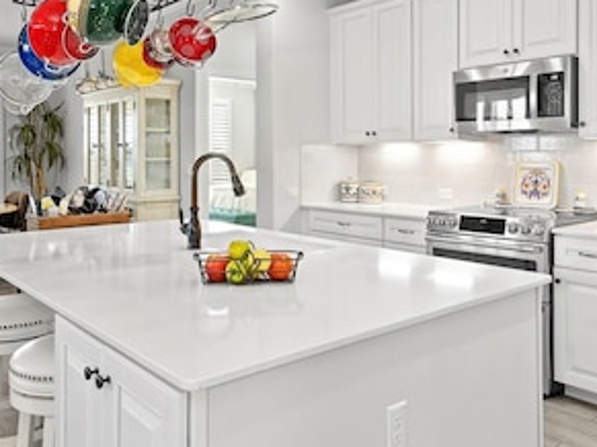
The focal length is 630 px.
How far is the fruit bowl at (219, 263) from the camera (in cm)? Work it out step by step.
Edge pixels: (195, 259), (303, 256)
True size ≈ 34.2 cm
Size in pixels = √((303 − 195)² + (259 − 256)²) = 108 px
Distance = focal length × true size ÷ size in pixels = 630 × 34.2 ÷ 108 = 199.5 cm
